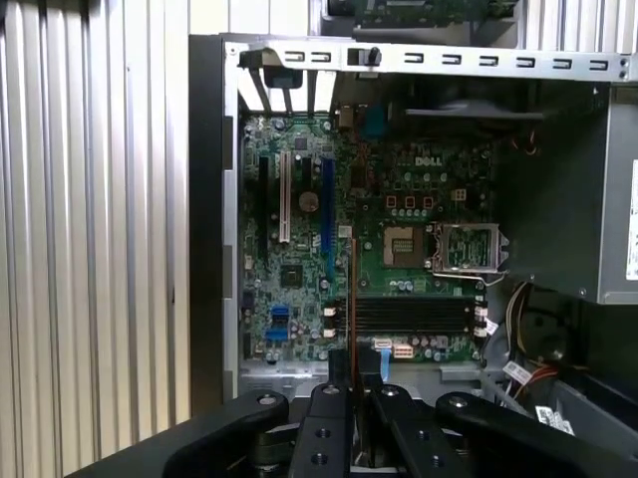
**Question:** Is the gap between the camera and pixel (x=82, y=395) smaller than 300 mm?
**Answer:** no

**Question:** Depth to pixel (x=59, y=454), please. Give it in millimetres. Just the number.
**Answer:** 417

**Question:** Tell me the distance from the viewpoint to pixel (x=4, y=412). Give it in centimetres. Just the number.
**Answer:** 41.1

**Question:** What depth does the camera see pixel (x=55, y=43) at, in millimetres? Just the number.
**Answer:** 381

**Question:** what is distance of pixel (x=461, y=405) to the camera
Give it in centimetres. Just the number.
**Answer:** 10.5

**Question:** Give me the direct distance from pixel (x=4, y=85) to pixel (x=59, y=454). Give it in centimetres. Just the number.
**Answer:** 38.5

